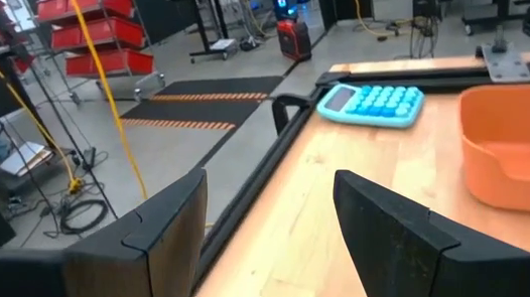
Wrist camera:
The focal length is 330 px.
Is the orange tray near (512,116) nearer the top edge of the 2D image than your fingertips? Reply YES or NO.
YES
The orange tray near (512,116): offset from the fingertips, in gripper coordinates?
0.305 metres to the right, 0.065 metres down, 0.271 metres forward
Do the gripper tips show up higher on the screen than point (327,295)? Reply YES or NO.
YES
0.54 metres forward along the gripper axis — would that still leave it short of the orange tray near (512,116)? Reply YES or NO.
NO
